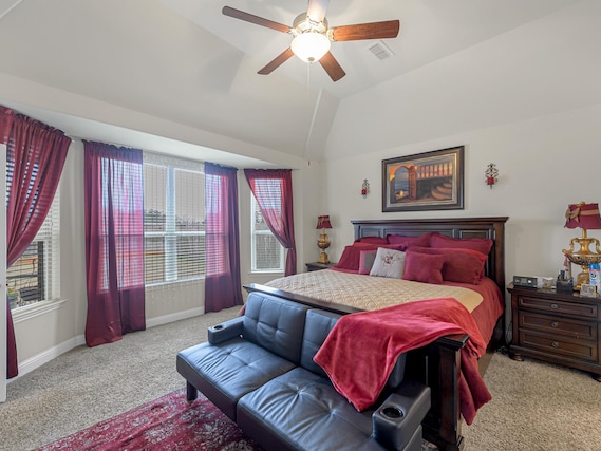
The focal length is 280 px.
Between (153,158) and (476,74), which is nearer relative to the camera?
(476,74)

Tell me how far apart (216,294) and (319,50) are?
147 inches

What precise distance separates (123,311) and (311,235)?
306cm

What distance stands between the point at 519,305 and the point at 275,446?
111 inches

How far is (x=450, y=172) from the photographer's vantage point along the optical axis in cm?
372

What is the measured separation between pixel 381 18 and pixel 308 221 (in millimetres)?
3197

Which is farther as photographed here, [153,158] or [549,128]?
[153,158]

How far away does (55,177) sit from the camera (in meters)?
2.98

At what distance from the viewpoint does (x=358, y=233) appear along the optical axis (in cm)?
456

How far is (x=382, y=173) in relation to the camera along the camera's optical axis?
4385 millimetres

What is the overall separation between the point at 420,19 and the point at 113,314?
459 centimetres

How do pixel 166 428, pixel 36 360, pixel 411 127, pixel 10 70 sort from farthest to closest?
pixel 411 127 > pixel 36 360 > pixel 10 70 > pixel 166 428

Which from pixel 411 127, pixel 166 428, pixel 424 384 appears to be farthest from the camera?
pixel 411 127

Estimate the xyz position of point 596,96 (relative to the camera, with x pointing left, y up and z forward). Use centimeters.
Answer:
(-301, 131, 279)

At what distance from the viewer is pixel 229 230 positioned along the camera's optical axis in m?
4.61

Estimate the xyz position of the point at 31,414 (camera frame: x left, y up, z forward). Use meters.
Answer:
(1.99, -1.40, 2.07)

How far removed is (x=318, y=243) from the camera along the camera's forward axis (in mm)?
4978

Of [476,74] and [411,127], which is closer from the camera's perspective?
[476,74]

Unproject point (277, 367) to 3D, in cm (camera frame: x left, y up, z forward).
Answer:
(16, -97, 190)

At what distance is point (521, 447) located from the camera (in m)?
1.69

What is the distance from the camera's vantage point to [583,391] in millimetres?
2268

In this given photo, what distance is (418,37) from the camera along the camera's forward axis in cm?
270

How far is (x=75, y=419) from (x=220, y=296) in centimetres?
253
